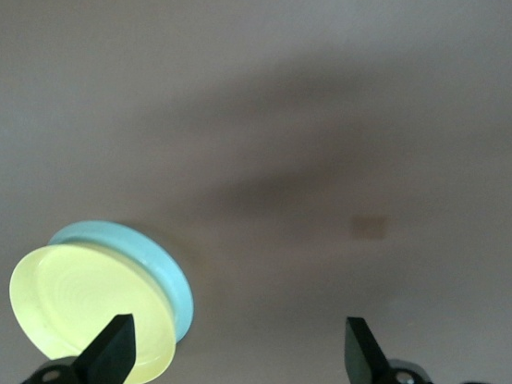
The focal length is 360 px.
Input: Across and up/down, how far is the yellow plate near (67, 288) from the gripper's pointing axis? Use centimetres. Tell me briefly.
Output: Shift 19.7 centimeters to the left and 6.5 centimeters down.
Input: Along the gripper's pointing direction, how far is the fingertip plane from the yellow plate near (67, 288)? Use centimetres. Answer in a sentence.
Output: The forward offset of the yellow plate from the gripper's fingertips along the approach axis is 20.6 centimeters.
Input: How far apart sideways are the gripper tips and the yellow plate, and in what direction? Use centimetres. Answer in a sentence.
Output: Compared with the fingertips, the yellow plate sits off to the side by 19.7 centimeters to the left.
